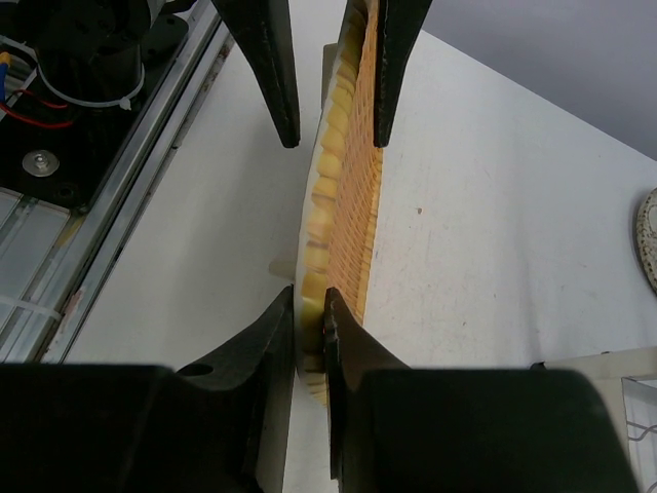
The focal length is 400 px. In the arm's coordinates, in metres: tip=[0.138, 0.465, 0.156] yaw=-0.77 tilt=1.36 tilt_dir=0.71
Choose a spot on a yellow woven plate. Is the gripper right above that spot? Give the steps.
Yellow woven plate: at (339, 143)
Where the gripper would land: (241, 362)
Gap right in the picture ≈ -0.007 m, ignoring height (the point only appears right of the landing spot because of the viewpoint)
Gap up in the picture ≈ 0.036 m
Picture right, in the arm's axes = (cos(yaw), sin(yaw)) = (cos(-0.77), sin(-0.77)) = (0.718, -0.696)
Picture up, in the arm's axes = (-sin(yaw), cos(yaw)) = (0.696, 0.718)
Move = gap right * picture right + gap up * picture up = -0.007 * (0.718, -0.696) + 0.036 * (0.696, 0.718) = (0.020, 0.031) m
New position = tip + move = (0.138, 0.465) + (0.020, 0.031) = (0.158, 0.496) m
Length of the move = sqrt(0.020^2 + 0.031^2) = 0.037 m
Lined up (within 0.02 m)? 0.037 >= 0.02, so no
